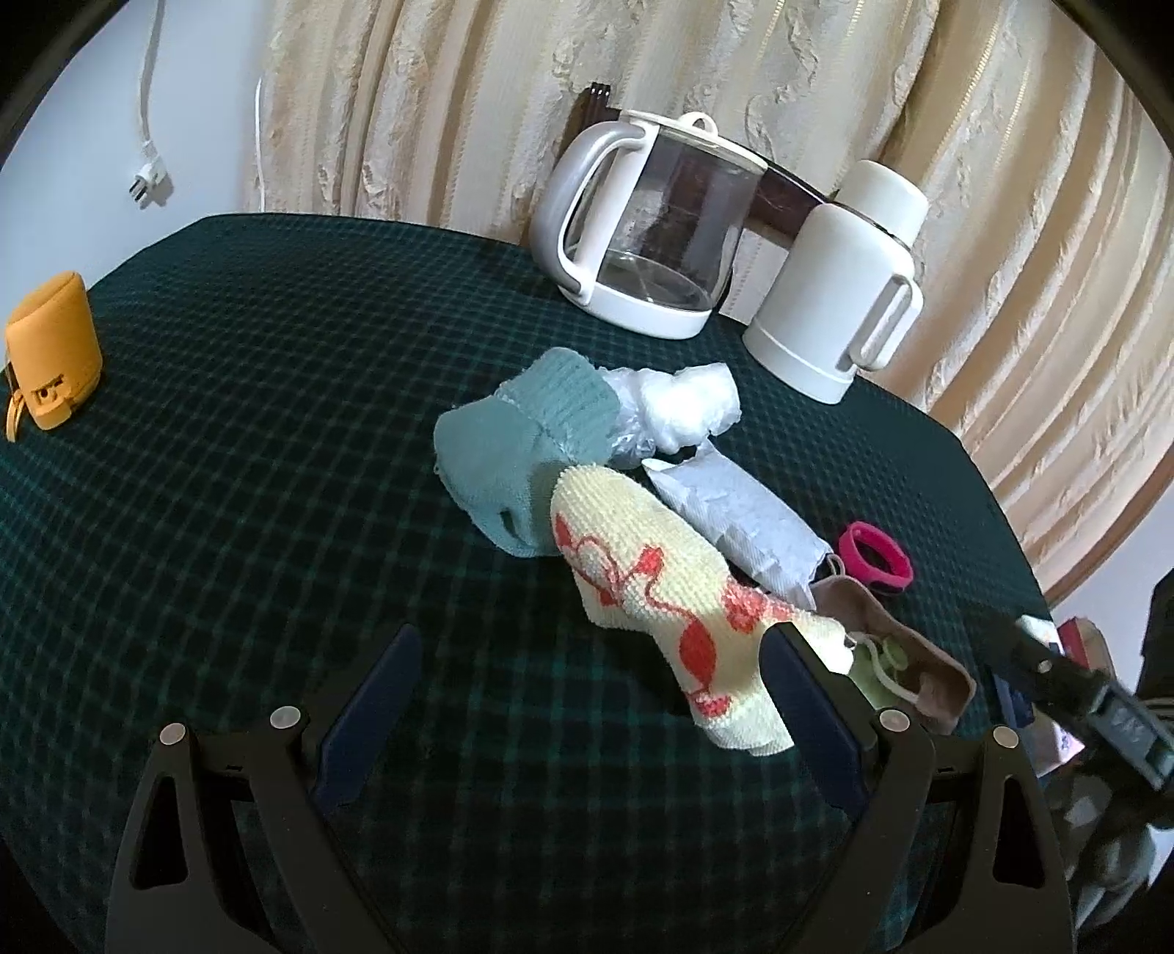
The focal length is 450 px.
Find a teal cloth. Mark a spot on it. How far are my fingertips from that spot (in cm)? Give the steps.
Where the fingertips would meet: pixel (588, 616), depth ≈ 13.1 cm
Teal cloth: pixel (503, 448), depth ≈ 17.6 cm
Ahead = object depth − fingertip depth = 17.6 − 13.1 = 4.5 cm
Right of the fingertips ≈ -3.3 cm
Down from the fingertips ≈ -5.4 cm
Straight-line distance = √(ahead² + right² + down²) = √(4.5² + (-3.3)² + (-5.4)²) = 7.8 cm
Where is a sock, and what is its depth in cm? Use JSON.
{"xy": [650, 574], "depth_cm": 13.1}
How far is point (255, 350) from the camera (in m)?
0.218
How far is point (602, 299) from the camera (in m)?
0.340
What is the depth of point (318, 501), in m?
0.171
